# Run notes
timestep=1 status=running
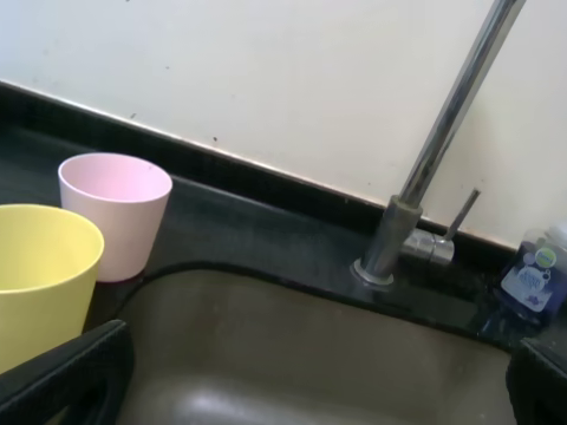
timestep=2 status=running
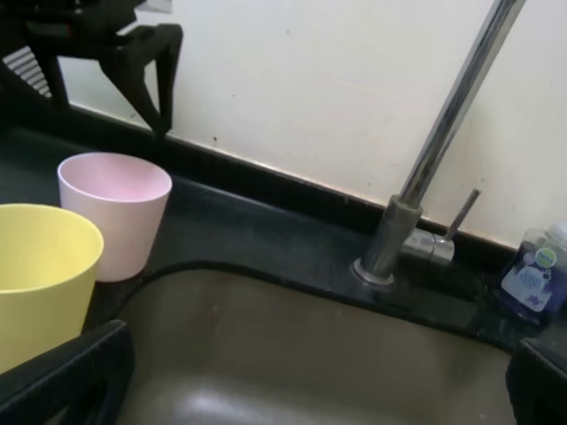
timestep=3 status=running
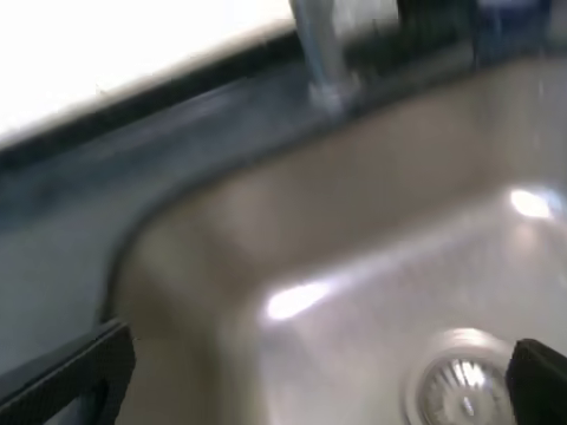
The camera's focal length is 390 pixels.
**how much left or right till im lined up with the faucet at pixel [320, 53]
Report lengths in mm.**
left by 6 millimetres

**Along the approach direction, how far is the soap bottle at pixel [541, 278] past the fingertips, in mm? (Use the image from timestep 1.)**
roughly 291 millimetres

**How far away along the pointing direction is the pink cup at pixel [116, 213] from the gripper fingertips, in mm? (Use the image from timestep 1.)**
roughly 172 millimetres

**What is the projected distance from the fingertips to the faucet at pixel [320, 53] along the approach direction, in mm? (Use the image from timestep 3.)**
roughly 285 millimetres

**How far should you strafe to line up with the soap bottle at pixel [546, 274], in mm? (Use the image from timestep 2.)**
right by 252 millimetres

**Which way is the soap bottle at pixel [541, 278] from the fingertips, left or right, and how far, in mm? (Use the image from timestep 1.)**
right by 248 millimetres

